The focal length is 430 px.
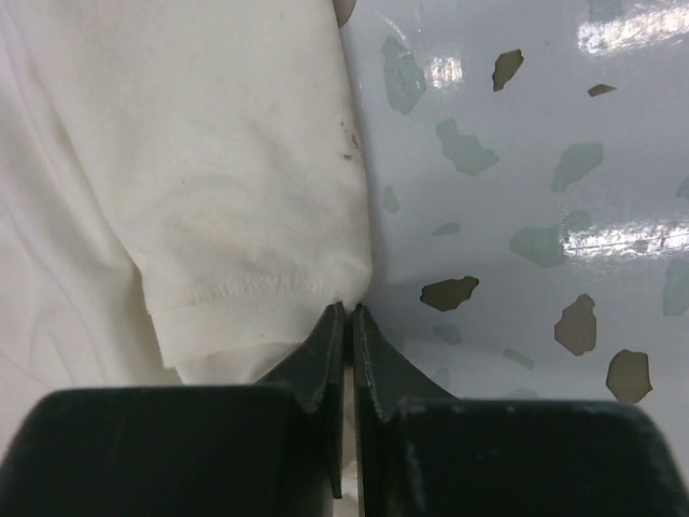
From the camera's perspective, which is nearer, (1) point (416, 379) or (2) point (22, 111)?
(1) point (416, 379)

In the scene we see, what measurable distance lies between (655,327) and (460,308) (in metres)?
0.056

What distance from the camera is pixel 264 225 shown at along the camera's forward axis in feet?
0.452

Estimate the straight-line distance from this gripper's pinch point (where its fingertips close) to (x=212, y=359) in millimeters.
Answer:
51

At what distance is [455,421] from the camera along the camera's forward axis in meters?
0.032

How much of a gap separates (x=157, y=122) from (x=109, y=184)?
0.090 ft

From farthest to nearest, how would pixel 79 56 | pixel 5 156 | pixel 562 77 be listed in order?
1. pixel 5 156
2. pixel 79 56
3. pixel 562 77

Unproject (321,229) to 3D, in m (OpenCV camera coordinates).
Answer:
(-0.010, -0.011, 0.135)

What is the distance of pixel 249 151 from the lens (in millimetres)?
132

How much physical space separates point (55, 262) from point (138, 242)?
37 mm

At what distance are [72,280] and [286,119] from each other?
10.0 cm

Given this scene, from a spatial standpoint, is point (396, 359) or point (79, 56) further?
point (79, 56)

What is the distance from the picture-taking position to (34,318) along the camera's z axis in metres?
0.192

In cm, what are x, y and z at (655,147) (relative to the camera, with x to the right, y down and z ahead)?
(7.6, -3.0, 10.5)

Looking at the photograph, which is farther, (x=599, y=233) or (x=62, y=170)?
(x=62, y=170)

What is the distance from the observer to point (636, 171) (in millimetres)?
108

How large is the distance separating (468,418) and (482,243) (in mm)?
102

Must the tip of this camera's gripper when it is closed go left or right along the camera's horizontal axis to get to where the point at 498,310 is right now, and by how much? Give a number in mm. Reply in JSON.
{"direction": "right", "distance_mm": 48}

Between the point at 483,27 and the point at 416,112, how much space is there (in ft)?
0.087

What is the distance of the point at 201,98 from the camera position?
13.1 centimetres

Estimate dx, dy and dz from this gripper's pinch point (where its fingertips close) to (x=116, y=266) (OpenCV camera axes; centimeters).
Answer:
(-8.6, -1.7, 0.5)

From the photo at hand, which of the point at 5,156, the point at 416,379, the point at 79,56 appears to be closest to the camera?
the point at 416,379

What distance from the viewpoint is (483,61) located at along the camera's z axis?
0.360 ft

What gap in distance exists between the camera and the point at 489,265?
0.428 ft

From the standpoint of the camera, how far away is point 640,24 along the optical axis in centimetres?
9.7

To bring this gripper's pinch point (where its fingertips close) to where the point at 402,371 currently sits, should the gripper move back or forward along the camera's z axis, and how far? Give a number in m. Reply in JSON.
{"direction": "back", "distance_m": 0.061}

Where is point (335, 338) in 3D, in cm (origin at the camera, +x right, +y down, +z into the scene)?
(-0.5, 1.9, 11.1)
